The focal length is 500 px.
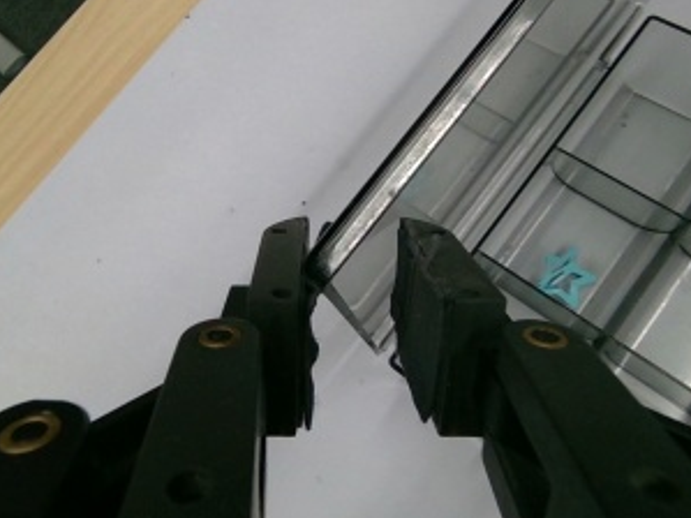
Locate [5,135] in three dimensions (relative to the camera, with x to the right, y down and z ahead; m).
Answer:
(-0.234, -0.085, 0.329)

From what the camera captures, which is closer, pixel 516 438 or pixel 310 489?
pixel 516 438

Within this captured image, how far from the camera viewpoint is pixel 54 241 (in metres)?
0.276

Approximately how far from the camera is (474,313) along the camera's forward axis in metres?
0.083

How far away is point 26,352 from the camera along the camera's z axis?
0.260 meters

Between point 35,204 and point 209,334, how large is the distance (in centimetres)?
26.9

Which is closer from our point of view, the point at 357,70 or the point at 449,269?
the point at 449,269

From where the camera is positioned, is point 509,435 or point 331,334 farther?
point 331,334

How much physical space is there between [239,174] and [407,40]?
12.0 centimetres

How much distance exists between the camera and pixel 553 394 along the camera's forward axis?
66 mm

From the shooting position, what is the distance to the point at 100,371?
0.252 metres

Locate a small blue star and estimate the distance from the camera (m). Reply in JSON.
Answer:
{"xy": [567, 278], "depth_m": 0.228}

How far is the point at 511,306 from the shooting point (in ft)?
0.753

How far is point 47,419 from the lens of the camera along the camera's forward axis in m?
0.060

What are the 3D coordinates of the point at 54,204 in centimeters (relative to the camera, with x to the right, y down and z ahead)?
(-17.1, -3.2, 28.3)

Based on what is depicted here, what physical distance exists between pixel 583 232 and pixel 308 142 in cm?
14.3

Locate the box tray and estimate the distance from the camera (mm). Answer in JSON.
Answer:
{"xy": [662, 211], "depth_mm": 214}

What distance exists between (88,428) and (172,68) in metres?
0.281

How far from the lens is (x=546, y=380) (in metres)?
0.069
